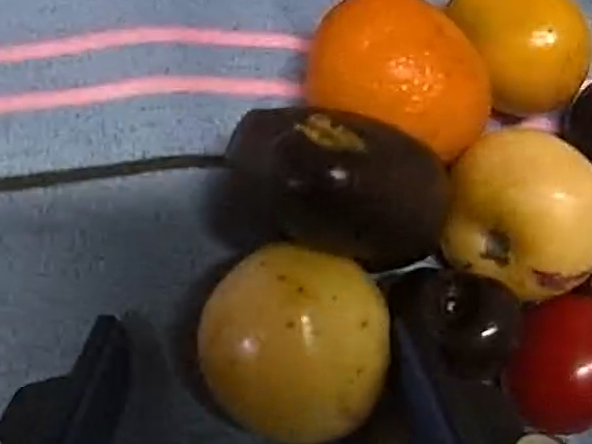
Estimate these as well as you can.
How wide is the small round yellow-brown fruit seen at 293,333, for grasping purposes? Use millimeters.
35 millimeters or so.

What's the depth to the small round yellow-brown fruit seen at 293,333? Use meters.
I'd say 0.105 meters.

